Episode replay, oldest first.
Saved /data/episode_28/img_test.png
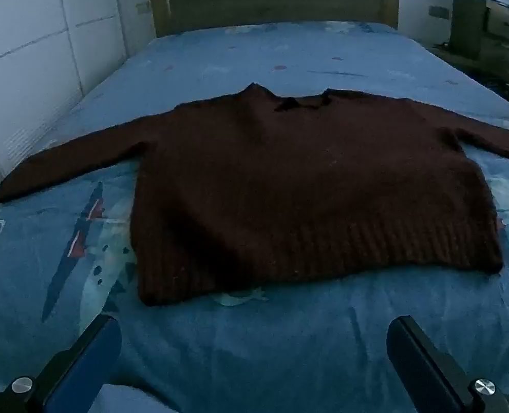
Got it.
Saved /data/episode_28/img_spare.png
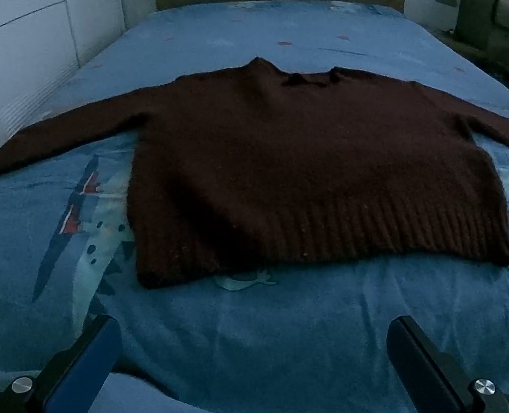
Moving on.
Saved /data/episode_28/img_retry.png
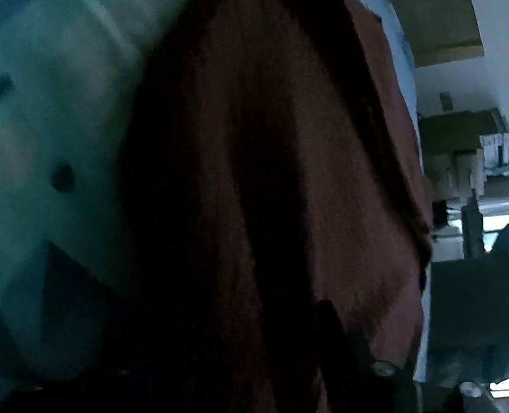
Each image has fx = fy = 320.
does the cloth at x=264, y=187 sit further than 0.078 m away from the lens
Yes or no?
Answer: Yes.
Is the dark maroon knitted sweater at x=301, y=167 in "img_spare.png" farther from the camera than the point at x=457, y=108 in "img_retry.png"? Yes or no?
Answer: No.
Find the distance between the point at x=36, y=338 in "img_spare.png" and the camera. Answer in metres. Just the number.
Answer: 0.216
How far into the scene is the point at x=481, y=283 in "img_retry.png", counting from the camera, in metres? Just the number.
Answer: 1.038
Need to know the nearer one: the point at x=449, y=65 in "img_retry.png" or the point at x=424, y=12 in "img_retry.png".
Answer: point at x=424, y=12 in "img_retry.png"
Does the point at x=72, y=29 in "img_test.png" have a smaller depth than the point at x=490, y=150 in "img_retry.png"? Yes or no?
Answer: Yes.
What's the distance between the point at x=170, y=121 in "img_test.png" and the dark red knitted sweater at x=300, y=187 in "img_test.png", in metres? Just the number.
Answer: 0.294
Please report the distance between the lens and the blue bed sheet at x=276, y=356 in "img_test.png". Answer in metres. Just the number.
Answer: 0.229
